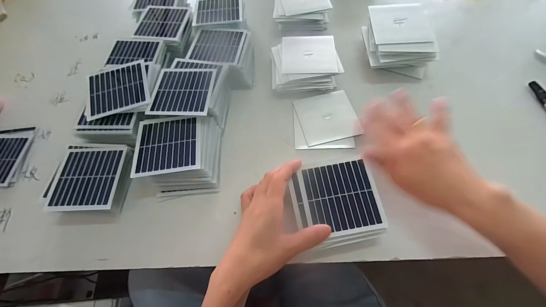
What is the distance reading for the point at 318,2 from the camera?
46.3 centimetres

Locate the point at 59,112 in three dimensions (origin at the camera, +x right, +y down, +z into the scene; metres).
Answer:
(-0.383, -0.074, 0.428)

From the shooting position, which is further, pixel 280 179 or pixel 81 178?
pixel 81 178

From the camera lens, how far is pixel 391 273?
0.956 metres

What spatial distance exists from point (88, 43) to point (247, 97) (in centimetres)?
39.0

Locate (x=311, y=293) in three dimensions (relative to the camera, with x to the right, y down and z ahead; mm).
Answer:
(76, 274, 464)

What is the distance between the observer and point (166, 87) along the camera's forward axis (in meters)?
0.367

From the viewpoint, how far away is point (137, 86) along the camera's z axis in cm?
36.4

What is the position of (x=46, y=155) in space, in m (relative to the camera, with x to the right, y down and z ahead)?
(-0.371, 0.003, 0.390)

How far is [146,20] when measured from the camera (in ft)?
1.479

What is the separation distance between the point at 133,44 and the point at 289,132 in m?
0.316

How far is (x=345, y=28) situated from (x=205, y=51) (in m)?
0.326

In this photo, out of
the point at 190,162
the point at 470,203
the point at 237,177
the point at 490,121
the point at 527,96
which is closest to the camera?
the point at 470,203

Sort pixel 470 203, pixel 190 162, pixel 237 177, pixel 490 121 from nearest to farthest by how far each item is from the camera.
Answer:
pixel 470 203 → pixel 190 162 → pixel 237 177 → pixel 490 121

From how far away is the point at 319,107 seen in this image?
39.3 centimetres

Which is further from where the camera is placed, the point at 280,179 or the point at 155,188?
the point at 155,188

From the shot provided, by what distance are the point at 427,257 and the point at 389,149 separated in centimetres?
13.9

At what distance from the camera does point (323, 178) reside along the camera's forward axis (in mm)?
294

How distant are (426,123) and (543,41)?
0.409 metres

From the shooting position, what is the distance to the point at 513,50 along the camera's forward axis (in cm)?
43.8

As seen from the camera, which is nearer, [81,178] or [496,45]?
[81,178]

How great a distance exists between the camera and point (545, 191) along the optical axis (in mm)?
369

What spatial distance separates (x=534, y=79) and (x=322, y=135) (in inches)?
14.42
